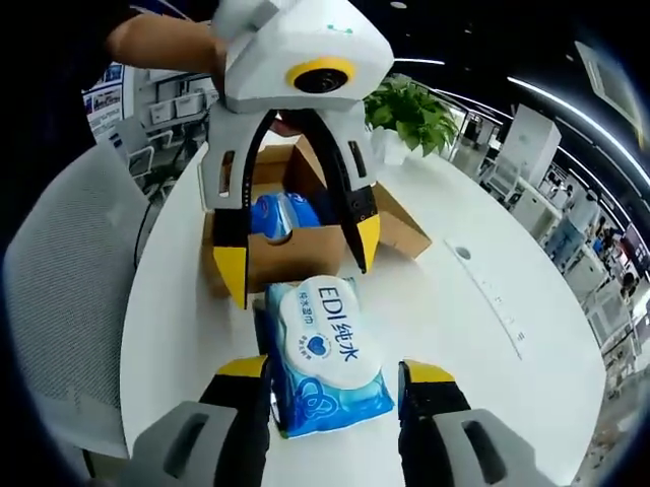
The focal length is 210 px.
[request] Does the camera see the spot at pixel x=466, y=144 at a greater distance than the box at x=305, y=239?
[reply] Yes.
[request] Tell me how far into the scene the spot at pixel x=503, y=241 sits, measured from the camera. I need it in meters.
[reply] Roughly 0.483m.
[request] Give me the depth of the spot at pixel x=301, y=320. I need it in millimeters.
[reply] Roughly 166mm from the viewpoint.
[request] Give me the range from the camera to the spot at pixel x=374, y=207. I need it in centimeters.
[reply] Somewhere near 14.8cm.
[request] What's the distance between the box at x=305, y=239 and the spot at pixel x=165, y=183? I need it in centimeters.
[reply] approx 225.4cm
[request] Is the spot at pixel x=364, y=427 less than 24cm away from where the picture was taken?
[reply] Yes.
